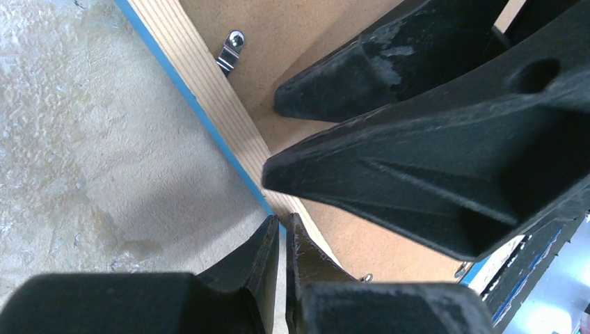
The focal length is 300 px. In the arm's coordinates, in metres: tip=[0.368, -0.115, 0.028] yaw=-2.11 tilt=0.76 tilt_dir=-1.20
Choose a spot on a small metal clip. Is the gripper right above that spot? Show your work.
Small metal clip: at (234, 42)
Going straight down, the gripper lands at: (268, 208)
Gap right in the image ≈ -0.020 m
Gap up in the image ≈ 0.081 m
Image right, in the arm's axes = (cos(yaw), sin(yaw)) = (cos(-2.11), sin(-2.11)) = (-0.513, -0.858)
Image up, in the arm's axes = (-sin(yaw), cos(yaw)) = (0.858, -0.513)
Move = gap right × image right + gap up × image up = -0.020 × (-0.513, -0.858) + 0.081 × (0.858, -0.513) = (0.080, -0.024) m
Goal = tip + move = (0.368, -0.115) + (0.080, -0.024) = (0.448, -0.139) m
Length of the move = √(0.080² + (-0.024)²) = 0.084 m
Lined up (within 0.02 m)? 0.084 ≥ 0.02, so no
